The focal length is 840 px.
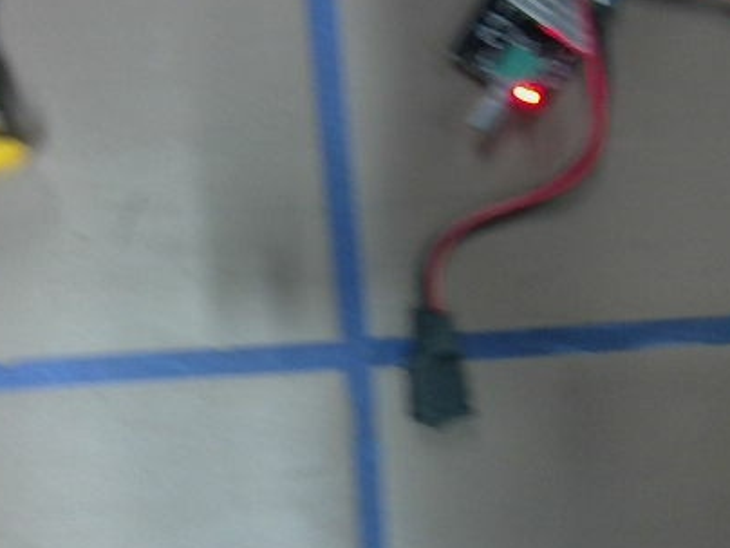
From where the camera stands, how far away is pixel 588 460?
0.957ft

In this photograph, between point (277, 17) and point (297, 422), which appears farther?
point (297, 422)

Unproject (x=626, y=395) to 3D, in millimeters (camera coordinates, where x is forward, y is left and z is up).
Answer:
(289, -89, -41)

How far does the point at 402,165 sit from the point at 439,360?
0.066 metres

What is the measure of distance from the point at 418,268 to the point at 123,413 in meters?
0.111

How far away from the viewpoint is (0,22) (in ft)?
0.849

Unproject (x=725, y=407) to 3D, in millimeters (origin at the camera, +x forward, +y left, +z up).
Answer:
(290, -122, -46)

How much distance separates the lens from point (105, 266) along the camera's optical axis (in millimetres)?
272

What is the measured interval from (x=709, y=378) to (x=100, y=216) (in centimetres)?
21.0

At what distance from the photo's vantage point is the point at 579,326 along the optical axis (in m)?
0.285

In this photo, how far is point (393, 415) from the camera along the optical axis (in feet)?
0.938

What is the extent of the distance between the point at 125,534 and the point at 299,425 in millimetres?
72

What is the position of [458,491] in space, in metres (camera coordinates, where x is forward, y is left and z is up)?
(0.291, -0.032, -0.076)

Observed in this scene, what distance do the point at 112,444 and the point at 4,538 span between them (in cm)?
5.2

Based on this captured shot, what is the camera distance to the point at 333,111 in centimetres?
26.9

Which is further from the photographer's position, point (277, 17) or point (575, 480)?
point (575, 480)

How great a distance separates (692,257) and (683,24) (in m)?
0.075

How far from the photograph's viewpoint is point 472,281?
280mm

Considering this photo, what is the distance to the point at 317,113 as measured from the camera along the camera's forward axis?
26.9 cm

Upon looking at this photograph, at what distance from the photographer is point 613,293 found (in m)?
0.284

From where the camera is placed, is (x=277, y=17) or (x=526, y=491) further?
(x=526, y=491)
